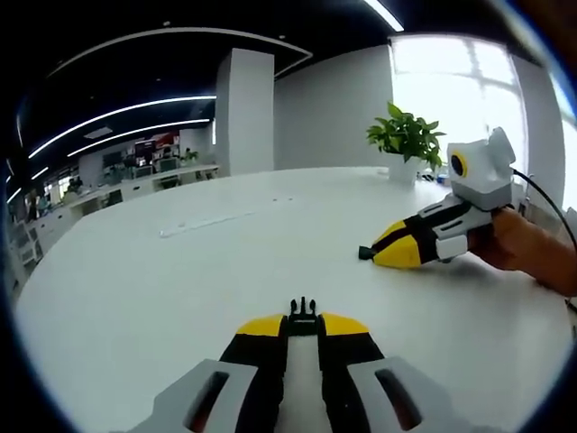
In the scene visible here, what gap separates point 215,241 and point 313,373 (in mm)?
209

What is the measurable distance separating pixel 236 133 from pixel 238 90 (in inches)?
23.95

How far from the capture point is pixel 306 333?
0.115 meters

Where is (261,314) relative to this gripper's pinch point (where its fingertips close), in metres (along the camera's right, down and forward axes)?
(-0.024, 0.016, 0.008)

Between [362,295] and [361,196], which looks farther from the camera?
[361,196]

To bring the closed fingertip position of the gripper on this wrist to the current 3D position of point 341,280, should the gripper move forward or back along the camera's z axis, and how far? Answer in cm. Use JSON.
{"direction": "forward", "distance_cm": 4.5}

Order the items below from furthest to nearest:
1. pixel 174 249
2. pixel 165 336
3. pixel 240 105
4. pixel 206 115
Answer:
1. pixel 206 115
2. pixel 240 105
3. pixel 174 249
4. pixel 165 336

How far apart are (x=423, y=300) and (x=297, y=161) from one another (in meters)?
3.221

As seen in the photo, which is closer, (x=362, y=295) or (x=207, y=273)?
(x=362, y=295)

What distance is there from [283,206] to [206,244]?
189 millimetres

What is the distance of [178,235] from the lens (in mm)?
258

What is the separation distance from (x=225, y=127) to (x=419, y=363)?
268.1cm

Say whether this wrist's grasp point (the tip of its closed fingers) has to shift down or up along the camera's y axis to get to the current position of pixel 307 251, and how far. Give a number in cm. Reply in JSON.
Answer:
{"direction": "up", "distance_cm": 2.1}

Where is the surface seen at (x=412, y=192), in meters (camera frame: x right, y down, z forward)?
(0.393, -0.114, 0.554)

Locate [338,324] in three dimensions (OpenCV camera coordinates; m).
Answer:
(0.022, 0.051, 0.089)

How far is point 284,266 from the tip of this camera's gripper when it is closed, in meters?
0.069

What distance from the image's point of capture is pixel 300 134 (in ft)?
9.496

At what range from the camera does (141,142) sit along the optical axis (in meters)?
2.910

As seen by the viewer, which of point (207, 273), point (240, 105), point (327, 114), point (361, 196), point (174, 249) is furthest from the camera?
point (327, 114)

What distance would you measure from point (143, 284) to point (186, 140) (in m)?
6.019

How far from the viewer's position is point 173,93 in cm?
265.4

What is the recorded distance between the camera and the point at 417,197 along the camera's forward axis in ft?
1.631

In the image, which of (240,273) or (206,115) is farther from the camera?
(206,115)

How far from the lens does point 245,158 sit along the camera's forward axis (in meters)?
2.373

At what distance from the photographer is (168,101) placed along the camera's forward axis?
2.919 meters

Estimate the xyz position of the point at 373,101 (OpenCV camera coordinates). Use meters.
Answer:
(0.955, -1.540, 1.851)

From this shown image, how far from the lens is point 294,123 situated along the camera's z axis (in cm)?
290.5
